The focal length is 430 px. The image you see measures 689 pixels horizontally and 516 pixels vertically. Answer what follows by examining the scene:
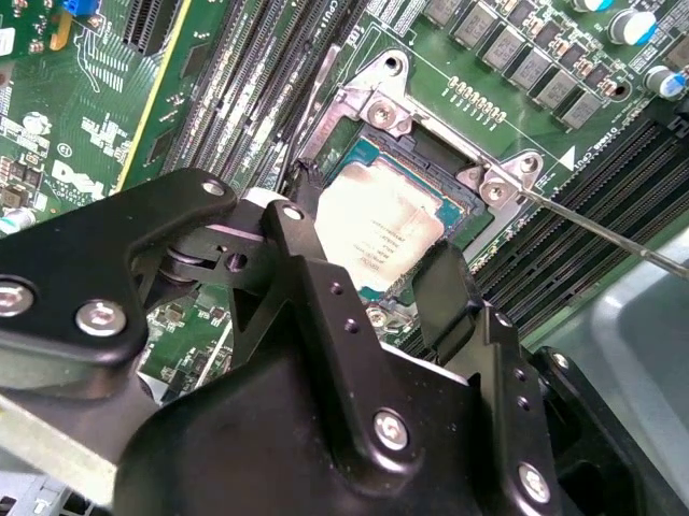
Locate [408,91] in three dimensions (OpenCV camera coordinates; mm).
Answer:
(20, -51, 133)

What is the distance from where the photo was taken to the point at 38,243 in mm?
66

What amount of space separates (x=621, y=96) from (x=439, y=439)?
120 mm

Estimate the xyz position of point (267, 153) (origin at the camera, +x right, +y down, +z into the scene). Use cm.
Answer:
(-2.6, -3.5, 14.6)

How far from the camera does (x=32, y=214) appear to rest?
6.68 inches

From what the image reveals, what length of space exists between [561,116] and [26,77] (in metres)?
0.173

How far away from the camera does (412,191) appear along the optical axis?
14.6 centimetres

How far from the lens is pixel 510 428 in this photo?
0.077 meters

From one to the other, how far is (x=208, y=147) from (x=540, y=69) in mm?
107

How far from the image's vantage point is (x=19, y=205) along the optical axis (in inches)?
6.51

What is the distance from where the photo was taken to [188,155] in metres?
0.147

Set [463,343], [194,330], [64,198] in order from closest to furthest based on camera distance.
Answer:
[463,343], [64,198], [194,330]

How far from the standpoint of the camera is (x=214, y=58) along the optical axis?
0.427ft

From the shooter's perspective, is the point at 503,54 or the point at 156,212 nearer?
the point at 156,212

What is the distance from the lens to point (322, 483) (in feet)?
0.190

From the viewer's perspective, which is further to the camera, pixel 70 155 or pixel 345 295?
pixel 70 155

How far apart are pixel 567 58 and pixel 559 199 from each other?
4.7 cm

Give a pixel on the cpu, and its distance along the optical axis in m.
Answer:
(378, 231), 0.153 m
